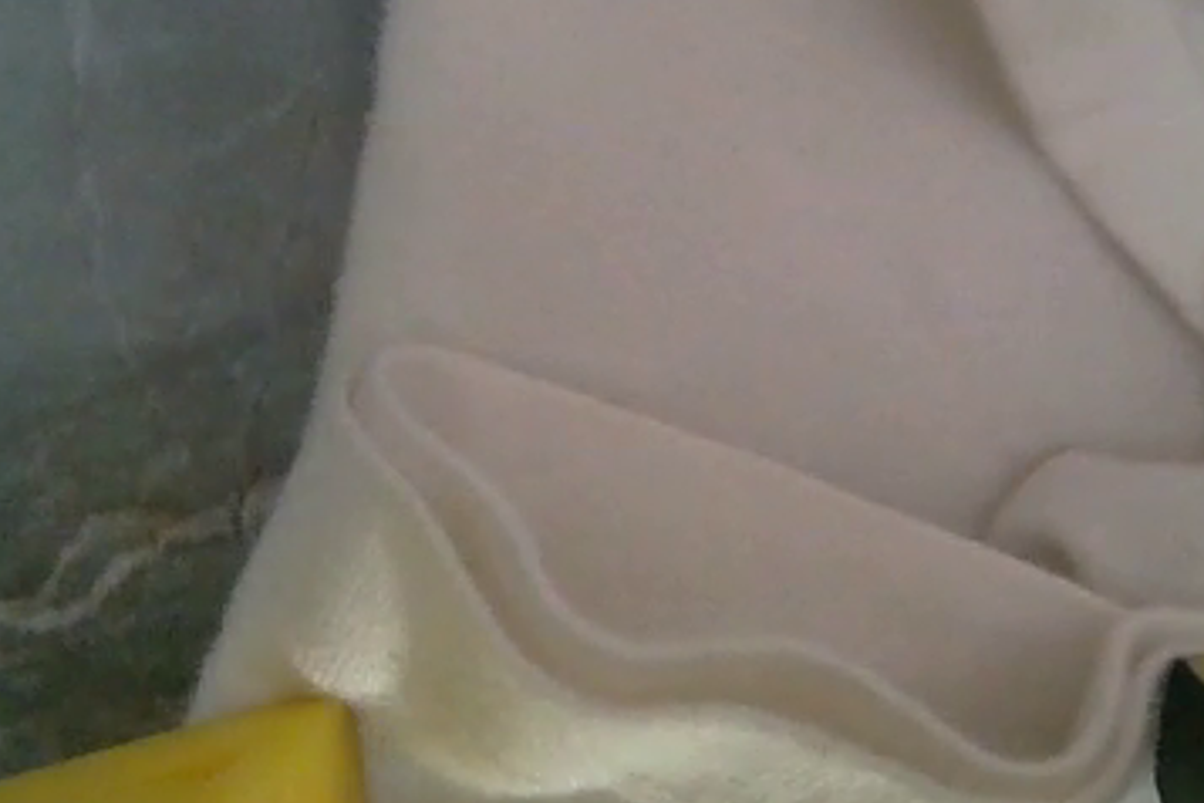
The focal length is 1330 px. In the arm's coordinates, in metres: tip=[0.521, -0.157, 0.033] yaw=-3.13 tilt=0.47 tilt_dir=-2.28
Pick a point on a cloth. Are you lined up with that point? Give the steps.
Cloth: at (1104, 113)
Going straight down, the gripper lands at: (742, 707)
Offset right in the image ≈ 0.032 m
Offset up in the image ≈ 0.043 m
Image right, in the arm's axes = (cos(yaw), sin(yaw)) = (cos(-3.13), sin(-3.13)) = (-1.000, -0.012)
Image up, in the arm's axes = (-sin(yaw), cos(yaw)) = (0.012, -1.000)
Move = offset right × image right + offset up × image up = 0.032 × (-1.000, -0.012) + 0.043 × (0.012, -1.000) = (-0.031, -0.043) m
New position = tip + move = (0.521, -0.157) + (-0.031, -0.043) = (0.490, -0.200) m
Length of the move = √((-0.031)² + (-0.043)²) = 0.053 m
Lined up (within 0.02 m)? 0.053 ≥ 0.02, so no
